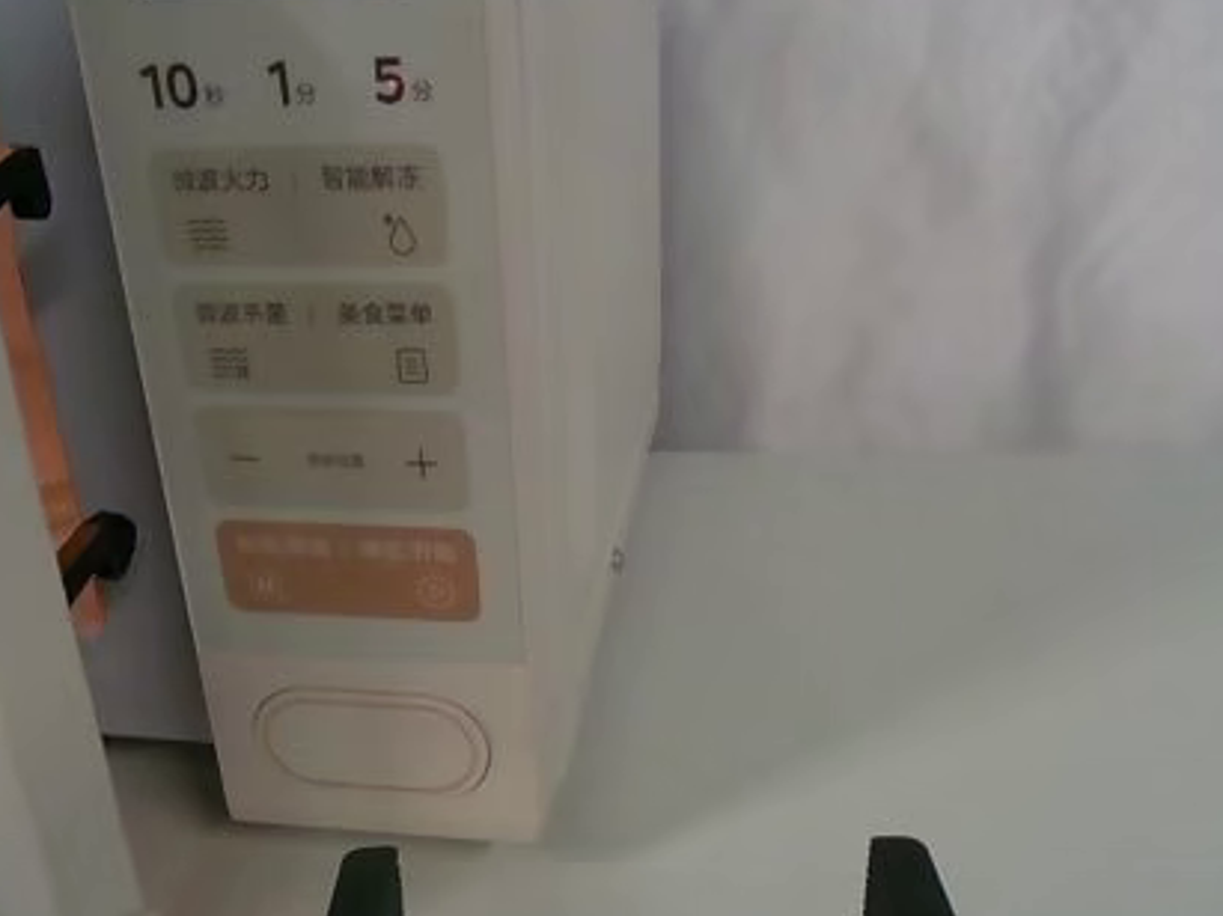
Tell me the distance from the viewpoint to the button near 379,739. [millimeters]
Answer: Roughly 275mm.
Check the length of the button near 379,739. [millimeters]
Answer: Roughly 55mm.
